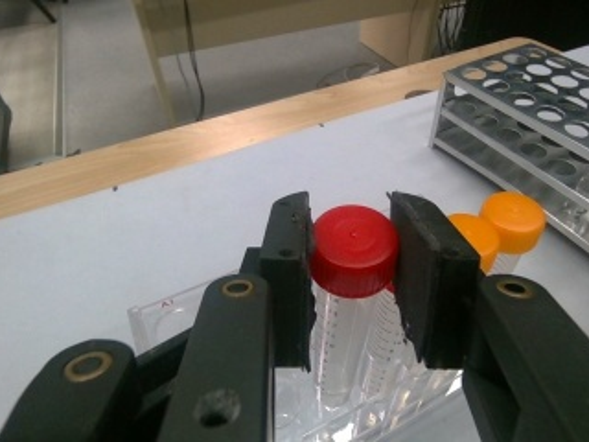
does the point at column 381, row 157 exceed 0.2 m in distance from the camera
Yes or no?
yes
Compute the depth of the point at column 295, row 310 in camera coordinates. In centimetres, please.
Around 8 cm.
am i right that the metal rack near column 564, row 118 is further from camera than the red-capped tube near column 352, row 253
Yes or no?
yes
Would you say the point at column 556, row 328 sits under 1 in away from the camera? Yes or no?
no
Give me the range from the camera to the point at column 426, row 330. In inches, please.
Its depth is about 3 in.
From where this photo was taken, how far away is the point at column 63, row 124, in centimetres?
The camera is 181 cm from the point at column 63, row 124.
